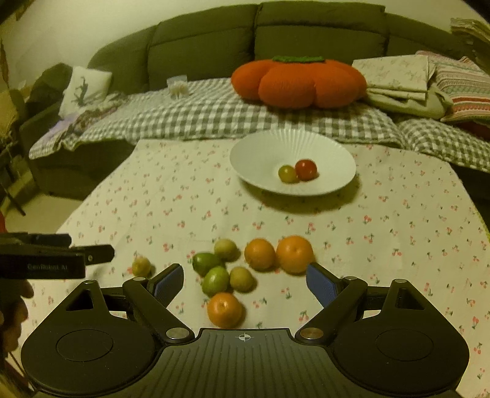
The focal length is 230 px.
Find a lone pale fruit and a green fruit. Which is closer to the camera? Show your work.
Lone pale fruit: at (141, 265), depth ≈ 25.6 cm
Green fruit: at (216, 280), depth ≈ 22.7 cm
Comparison: 22.7 < 25.6
Answer: green fruit
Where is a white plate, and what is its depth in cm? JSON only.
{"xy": [260, 159], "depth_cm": 40.0}
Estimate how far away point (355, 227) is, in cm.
28.5
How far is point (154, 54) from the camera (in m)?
0.930
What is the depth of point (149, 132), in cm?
55.9
